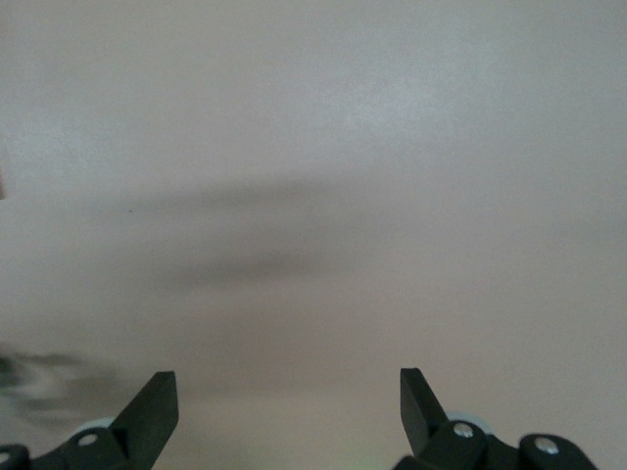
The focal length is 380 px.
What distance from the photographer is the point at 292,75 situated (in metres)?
0.474

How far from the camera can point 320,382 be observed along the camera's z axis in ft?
1.926

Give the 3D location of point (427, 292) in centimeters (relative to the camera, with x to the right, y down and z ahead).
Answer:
(16.0, 8.0, 54.2)

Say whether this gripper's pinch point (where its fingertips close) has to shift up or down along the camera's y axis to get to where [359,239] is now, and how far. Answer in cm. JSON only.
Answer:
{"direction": "up", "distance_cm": 5.6}

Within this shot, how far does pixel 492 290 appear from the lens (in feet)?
1.762

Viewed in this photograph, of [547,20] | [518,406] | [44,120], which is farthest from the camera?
[518,406]

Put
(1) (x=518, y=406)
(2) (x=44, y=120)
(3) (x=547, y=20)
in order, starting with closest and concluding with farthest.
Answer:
(3) (x=547, y=20) → (2) (x=44, y=120) → (1) (x=518, y=406)

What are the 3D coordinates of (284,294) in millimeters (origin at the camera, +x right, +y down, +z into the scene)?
(-46, 84, 551)

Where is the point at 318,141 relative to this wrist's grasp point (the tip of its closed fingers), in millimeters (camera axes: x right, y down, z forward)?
(15, -184, 330)

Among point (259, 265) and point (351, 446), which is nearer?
point (259, 265)

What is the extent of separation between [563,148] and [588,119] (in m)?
0.043

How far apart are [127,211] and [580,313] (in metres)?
0.661

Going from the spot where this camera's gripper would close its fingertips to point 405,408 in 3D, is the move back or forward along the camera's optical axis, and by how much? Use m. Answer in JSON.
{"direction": "back", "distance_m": 0.022}

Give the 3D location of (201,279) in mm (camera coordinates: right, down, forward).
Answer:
(-167, 63, 551)

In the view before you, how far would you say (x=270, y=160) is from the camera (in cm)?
50.2

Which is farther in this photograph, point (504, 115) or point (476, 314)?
point (476, 314)

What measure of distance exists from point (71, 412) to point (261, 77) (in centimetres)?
61.4

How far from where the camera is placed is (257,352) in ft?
1.895

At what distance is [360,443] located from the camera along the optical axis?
61.4 cm

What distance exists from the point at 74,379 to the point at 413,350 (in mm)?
539

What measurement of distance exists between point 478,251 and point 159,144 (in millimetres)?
457

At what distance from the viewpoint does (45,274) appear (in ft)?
1.831

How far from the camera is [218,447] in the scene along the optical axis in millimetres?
628

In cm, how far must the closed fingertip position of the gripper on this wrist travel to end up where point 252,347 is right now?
43.5

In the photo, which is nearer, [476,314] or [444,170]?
[444,170]

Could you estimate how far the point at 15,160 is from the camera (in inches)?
20.28

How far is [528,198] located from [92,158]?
0.589 m
